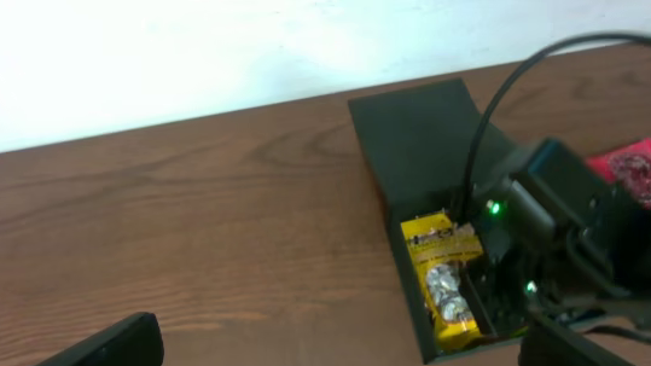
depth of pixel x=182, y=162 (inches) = 25.0
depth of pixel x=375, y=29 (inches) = 24.1
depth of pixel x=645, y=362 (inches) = 17.1
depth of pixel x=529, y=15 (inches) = 24.7
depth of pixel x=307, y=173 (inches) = 23.7
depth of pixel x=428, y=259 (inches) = 17.7
